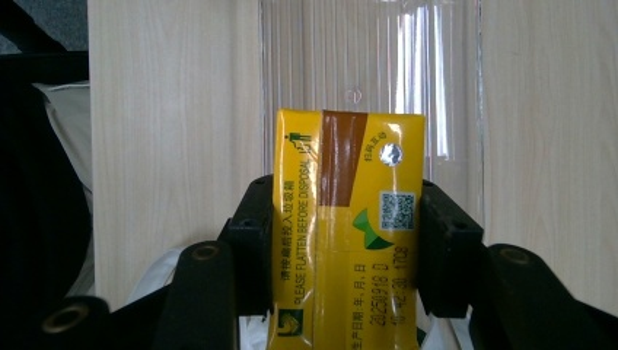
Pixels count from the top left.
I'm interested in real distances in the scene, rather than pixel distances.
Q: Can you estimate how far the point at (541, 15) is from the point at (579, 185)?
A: 17.2 cm
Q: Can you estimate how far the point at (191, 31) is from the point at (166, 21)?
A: 2.4 cm
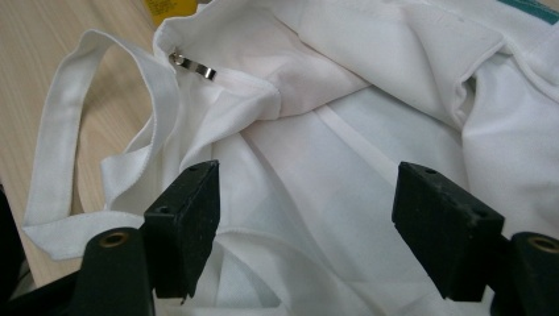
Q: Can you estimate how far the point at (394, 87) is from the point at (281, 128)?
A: 8.7 cm
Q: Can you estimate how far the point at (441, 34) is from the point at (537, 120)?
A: 7.3 cm
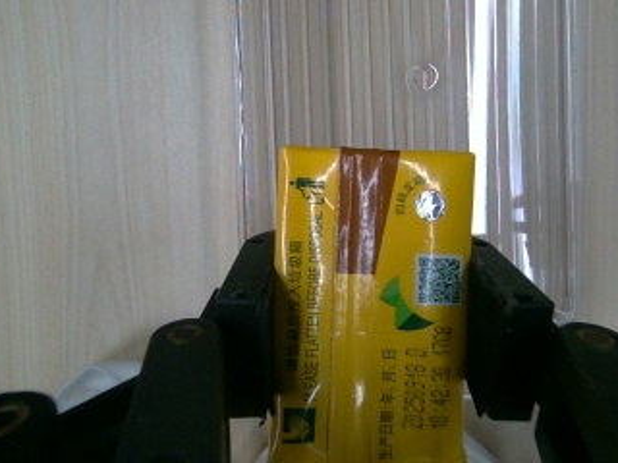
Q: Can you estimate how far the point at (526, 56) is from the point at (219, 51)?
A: 15.4 cm
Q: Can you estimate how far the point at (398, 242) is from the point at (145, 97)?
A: 18.6 cm
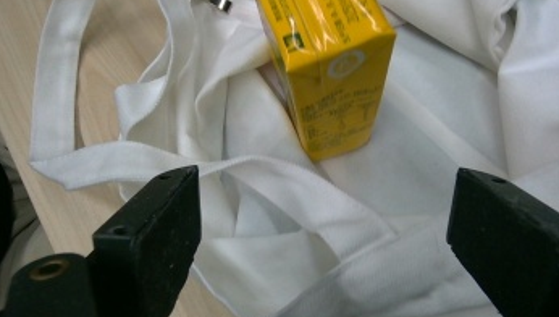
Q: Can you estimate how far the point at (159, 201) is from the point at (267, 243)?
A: 8.7 cm
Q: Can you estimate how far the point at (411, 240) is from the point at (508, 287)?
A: 5.7 cm
